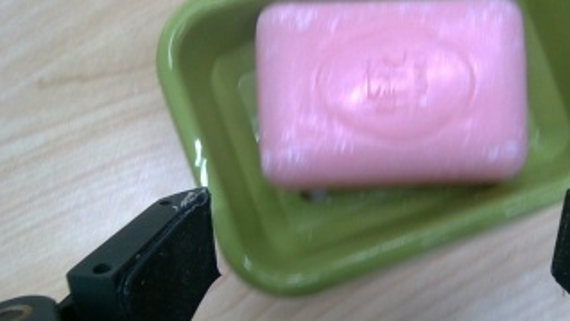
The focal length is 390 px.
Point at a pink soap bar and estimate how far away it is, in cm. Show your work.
Pixel: (393, 74)
Edges: (259, 95), (526, 87)
Size in pixels = √((526 - 259)² + (95 - 87)²) = 267 px
Physical size ≈ 7.3 cm
Depth = focal length · physical size / size in pixels = 390 · 7.3 / 267 = 10.7 cm
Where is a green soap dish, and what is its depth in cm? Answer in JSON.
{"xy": [303, 242], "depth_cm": 12.7}
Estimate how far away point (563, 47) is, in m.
0.12
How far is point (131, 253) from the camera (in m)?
0.07
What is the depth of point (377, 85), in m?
0.10
